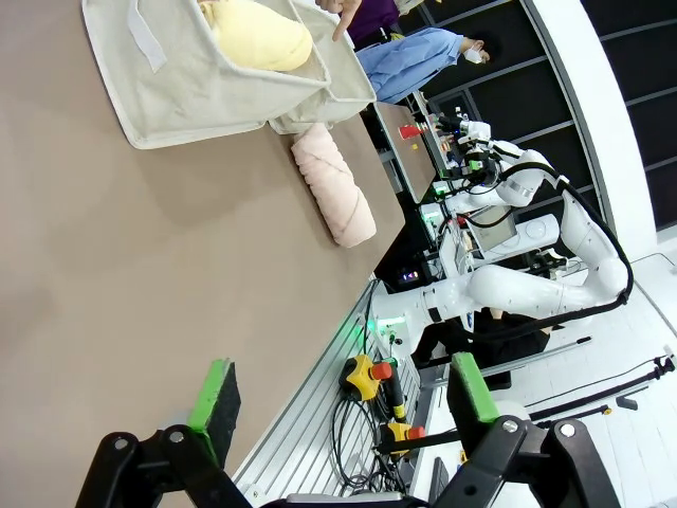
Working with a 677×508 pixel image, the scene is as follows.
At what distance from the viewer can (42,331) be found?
0.691ft

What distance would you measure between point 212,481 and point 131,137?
0.35m

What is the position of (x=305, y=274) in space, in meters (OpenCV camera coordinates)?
(-0.048, 0.021, 0.554)

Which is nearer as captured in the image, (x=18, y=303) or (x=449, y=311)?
(x=18, y=303)

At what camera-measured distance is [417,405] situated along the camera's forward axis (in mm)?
1186

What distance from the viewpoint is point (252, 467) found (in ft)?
1.69

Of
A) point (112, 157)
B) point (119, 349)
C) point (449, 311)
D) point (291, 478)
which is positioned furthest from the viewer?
point (449, 311)

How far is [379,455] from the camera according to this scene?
825mm

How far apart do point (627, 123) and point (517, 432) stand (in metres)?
4.49

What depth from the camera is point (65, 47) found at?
0.27 meters

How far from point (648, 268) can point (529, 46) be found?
8.868ft

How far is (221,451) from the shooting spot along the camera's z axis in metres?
0.11

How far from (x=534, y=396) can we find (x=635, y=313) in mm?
1274

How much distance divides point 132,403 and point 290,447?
41.2 centimetres

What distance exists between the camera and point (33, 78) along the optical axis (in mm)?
235

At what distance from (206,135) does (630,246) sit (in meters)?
4.51

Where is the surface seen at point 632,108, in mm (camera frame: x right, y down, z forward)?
(3128, -1612, 2988)

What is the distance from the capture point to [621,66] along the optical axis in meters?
2.89

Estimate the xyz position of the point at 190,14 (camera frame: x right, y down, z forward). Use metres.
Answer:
(-0.126, -0.210, 0.264)

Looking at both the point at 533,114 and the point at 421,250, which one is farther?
the point at 533,114

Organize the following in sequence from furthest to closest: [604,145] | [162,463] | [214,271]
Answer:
1. [604,145]
2. [214,271]
3. [162,463]

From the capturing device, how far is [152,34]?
280 millimetres

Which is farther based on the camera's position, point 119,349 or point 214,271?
point 214,271
